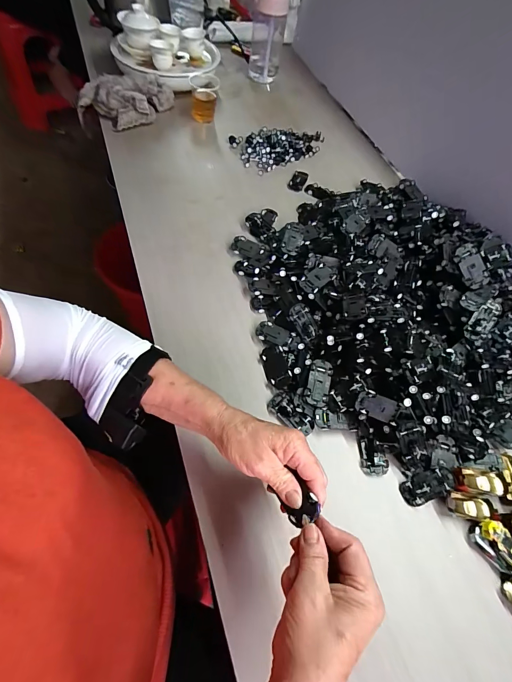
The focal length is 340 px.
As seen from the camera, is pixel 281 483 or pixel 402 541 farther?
pixel 402 541

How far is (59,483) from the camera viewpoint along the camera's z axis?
0.761 feet

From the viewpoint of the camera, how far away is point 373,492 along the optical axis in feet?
1.344

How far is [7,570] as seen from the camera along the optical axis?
0.610ft

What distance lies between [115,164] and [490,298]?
711 millimetres

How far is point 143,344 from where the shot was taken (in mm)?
374

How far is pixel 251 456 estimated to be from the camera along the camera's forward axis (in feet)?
1.020

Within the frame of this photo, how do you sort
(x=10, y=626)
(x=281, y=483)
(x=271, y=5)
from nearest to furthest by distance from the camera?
(x=10, y=626), (x=281, y=483), (x=271, y=5)

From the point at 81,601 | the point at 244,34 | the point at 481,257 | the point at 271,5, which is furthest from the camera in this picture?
the point at 244,34

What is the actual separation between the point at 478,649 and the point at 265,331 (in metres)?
0.418

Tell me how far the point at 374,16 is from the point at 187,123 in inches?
17.91

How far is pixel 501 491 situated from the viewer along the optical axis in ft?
1.359

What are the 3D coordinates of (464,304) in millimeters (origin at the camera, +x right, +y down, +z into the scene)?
(301, -53, 484)

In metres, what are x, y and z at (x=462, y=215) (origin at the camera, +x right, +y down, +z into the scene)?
(0.380, -0.232, 0.618)

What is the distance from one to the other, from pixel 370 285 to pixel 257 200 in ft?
0.941

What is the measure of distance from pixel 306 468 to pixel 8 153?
6.989ft

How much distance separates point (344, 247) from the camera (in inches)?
20.45

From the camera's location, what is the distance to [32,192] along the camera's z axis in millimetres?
1604

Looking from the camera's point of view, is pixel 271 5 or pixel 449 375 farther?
pixel 271 5

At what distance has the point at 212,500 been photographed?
0.384 metres

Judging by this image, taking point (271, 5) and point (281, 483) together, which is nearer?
point (281, 483)

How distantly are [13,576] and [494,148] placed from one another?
855 mm

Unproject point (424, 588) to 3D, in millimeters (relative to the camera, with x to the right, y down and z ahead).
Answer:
(183, 268, 363)
